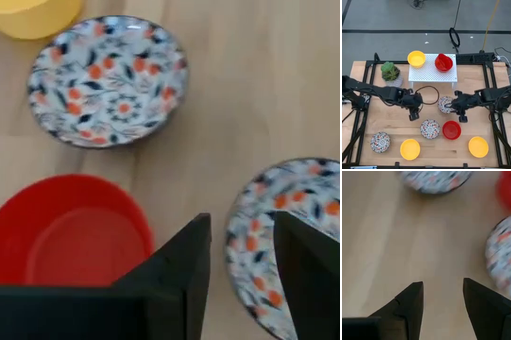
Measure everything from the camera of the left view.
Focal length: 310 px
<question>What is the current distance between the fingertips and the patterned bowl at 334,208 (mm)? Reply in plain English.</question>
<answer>Distance from the fingertips to the patterned bowl at 334,208: 145 mm.</answer>
